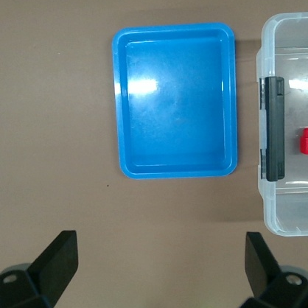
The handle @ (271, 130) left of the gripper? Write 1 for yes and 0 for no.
0
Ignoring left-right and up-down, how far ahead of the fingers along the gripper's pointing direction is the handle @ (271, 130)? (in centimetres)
32.5 cm
